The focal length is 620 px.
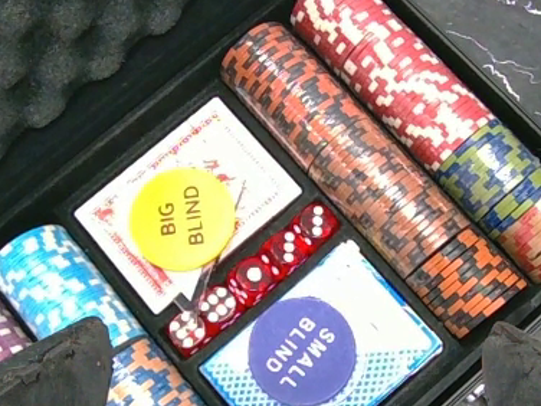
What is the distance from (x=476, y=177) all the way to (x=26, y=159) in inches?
8.13

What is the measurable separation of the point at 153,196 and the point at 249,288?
0.06 m

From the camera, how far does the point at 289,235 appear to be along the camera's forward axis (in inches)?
11.52

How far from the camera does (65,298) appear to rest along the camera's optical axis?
0.27m

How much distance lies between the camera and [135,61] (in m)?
0.31

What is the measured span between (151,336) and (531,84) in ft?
0.77

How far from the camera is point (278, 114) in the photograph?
0.29m

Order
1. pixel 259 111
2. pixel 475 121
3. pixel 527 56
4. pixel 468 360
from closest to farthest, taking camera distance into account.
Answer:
pixel 468 360 → pixel 475 121 → pixel 259 111 → pixel 527 56

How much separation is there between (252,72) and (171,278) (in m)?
0.10

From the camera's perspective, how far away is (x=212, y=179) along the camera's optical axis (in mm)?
292

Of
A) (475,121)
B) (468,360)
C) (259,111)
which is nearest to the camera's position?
(468,360)

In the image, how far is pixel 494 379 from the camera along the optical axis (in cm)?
13.4

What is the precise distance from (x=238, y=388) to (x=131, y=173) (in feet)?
0.38

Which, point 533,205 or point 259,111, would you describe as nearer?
point 533,205

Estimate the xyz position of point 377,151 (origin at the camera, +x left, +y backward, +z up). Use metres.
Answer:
(-0.048, -0.278, 0.022)

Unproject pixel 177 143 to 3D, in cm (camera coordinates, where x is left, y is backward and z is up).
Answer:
(4.5, -31.0, 2.8)

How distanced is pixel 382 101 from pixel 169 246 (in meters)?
0.12

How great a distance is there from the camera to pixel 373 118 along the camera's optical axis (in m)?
0.30

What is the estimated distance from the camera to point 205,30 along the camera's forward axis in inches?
12.18

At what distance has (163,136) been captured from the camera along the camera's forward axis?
0.32 meters

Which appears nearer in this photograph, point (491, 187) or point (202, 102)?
point (491, 187)

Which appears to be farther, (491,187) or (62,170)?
(62,170)

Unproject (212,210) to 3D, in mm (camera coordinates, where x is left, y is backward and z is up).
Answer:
(26, -287, -4)
